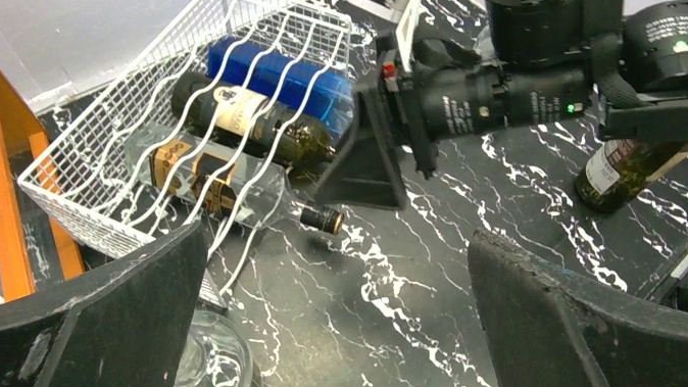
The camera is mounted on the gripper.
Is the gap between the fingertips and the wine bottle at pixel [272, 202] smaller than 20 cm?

No.

